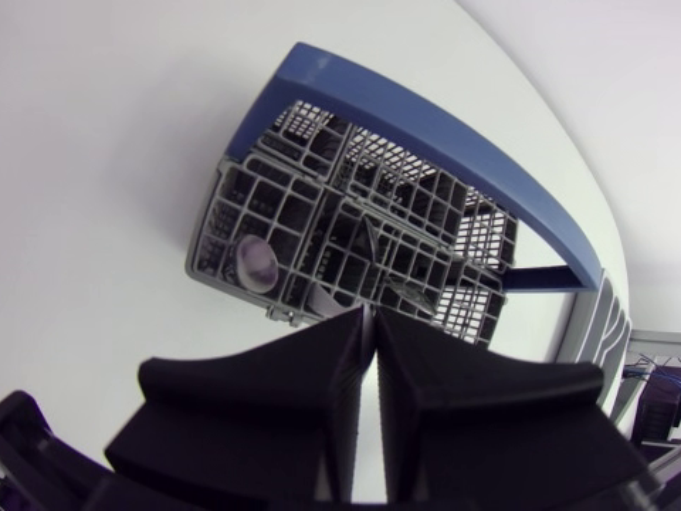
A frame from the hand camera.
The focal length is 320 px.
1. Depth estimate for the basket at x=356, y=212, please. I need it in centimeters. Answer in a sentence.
The basket at x=356, y=212 sits 18.6 cm from the camera.
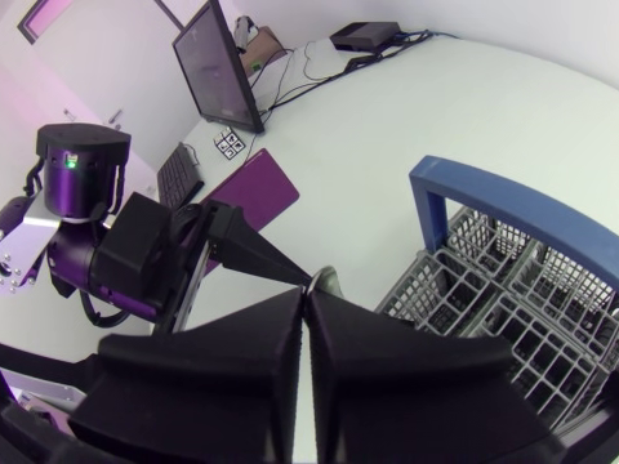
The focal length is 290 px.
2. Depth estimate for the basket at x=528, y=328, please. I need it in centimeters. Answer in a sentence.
The basket at x=528, y=328 sits 13.6 cm from the camera.
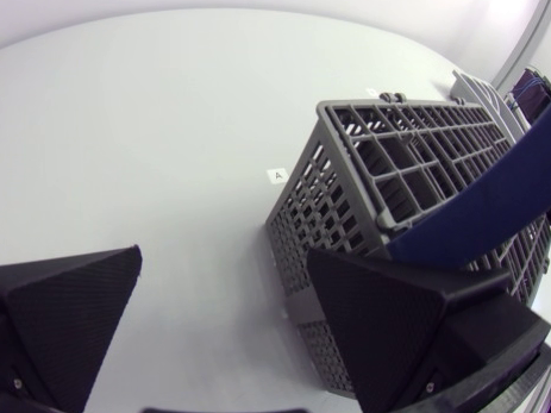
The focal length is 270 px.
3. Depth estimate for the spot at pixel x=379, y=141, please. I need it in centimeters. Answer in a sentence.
The spot at pixel x=379, y=141 sits 11.5 cm from the camera.
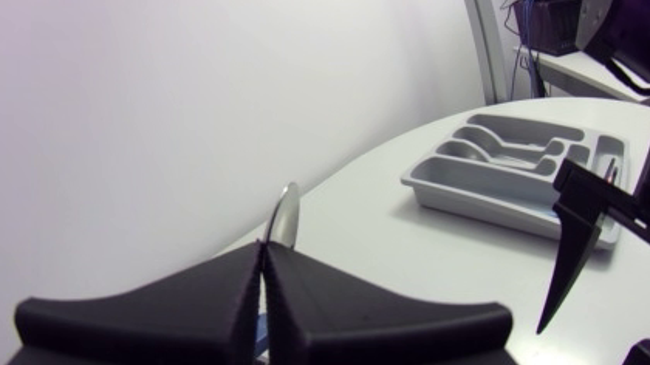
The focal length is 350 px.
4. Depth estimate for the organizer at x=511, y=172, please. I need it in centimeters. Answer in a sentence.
The organizer at x=511, y=172 sits 48.2 cm from the camera.
